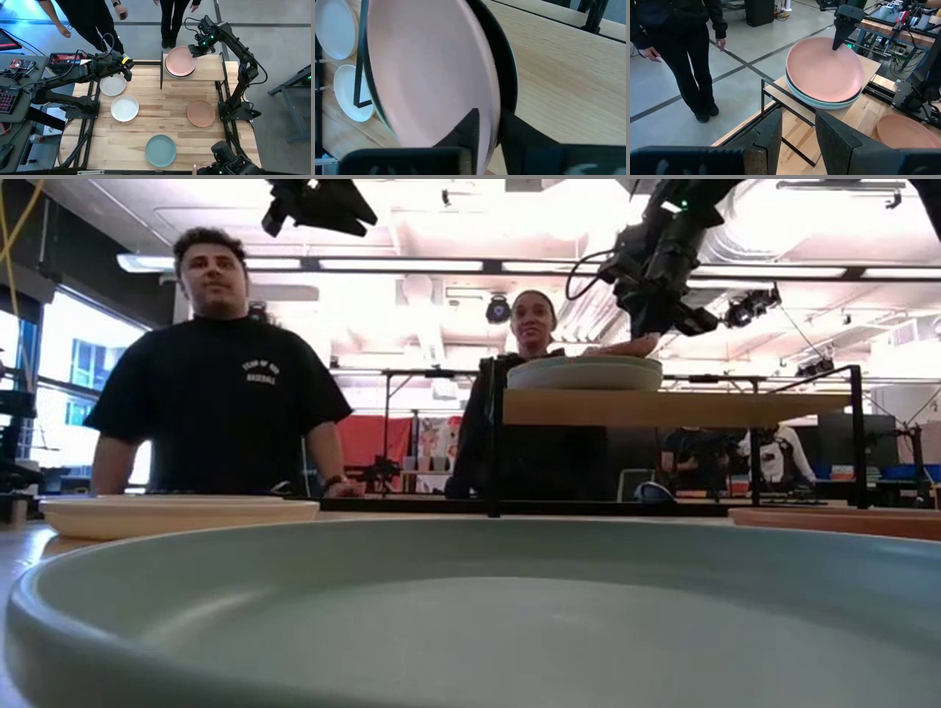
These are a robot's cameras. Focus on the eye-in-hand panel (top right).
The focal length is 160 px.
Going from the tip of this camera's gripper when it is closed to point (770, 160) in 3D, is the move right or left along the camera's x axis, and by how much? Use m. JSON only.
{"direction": "left", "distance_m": 0.017}

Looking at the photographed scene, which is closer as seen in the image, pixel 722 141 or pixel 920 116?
pixel 722 141

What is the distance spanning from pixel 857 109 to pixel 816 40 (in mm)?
319

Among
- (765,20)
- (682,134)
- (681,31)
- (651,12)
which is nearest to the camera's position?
(651,12)

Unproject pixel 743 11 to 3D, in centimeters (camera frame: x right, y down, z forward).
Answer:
(-100.3, -181.0, 364.0)

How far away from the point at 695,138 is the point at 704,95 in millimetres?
376

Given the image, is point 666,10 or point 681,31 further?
point 681,31

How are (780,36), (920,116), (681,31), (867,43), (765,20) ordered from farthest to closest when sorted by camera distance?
(765,20) → (780,36) → (867,43) → (681,31) → (920,116)

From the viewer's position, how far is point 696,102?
1.311 meters

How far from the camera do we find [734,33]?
10.080 feet

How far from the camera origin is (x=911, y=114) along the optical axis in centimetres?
56.8

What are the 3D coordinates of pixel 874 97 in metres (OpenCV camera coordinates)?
(0.367, 0.036, 0.652)

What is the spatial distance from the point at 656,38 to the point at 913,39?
6.123 ft

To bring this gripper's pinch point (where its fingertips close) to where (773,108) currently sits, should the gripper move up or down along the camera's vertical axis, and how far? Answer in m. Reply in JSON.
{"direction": "down", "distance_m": 0.048}

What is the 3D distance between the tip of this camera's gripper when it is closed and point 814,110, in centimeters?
25.4

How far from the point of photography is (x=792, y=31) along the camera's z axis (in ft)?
11.197

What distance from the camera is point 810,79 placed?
0.413 m

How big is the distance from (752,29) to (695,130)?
247.2 centimetres

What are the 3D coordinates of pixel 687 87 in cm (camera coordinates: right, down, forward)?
(-74.6, -1.1, 117.7)

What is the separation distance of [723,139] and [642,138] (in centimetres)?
138.3

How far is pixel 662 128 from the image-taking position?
1400 millimetres

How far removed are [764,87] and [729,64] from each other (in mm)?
2019

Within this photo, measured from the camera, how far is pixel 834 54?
0.445 m

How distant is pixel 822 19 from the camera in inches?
166.51

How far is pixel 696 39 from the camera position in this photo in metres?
1.047

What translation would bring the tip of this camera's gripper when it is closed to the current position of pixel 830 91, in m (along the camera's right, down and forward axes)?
(0.098, -0.013, 0.284)

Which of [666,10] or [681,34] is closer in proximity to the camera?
[666,10]
